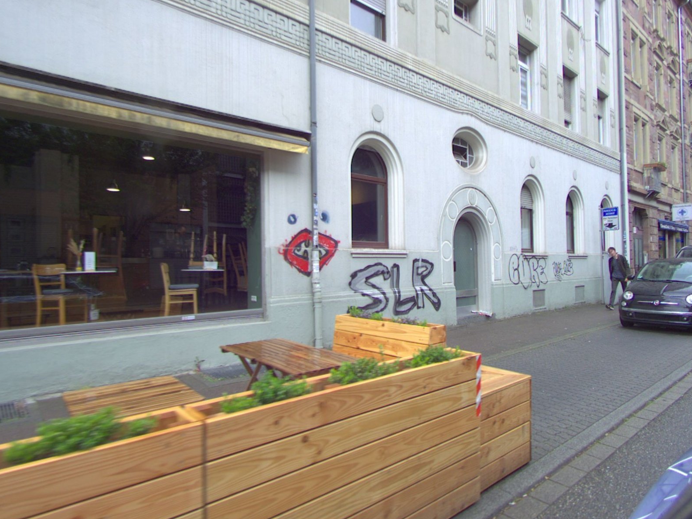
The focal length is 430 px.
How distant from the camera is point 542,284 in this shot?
12.2m

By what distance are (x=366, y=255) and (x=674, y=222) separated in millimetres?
20601

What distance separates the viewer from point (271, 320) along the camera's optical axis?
6403mm

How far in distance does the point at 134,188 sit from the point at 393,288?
7.54 m

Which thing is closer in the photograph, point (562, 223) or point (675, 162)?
point (562, 223)

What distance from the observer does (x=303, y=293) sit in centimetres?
682

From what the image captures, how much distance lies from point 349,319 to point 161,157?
6.49 m

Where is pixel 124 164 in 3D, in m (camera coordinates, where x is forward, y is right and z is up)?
(9.80, -5.09, 2.10)

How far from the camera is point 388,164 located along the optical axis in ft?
28.1

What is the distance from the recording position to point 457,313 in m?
9.97

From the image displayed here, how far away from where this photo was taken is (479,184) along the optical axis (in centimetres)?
1030

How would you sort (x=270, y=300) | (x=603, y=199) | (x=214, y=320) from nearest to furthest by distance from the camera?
(x=214, y=320), (x=270, y=300), (x=603, y=199)

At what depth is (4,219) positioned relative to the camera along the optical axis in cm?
944

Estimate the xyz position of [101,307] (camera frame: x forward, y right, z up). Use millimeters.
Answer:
(7821, -4479, -847)

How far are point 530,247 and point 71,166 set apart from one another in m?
12.3

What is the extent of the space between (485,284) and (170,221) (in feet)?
27.8

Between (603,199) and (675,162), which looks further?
(675,162)

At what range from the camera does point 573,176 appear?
45.7 feet

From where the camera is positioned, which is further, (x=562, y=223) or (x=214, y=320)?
(x=562, y=223)

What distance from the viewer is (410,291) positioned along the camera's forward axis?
8.47 metres

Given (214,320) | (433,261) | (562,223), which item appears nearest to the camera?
(214,320)

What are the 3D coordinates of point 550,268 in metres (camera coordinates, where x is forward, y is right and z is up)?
(12.63, 5.88, -0.25)

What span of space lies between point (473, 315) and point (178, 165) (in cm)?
797
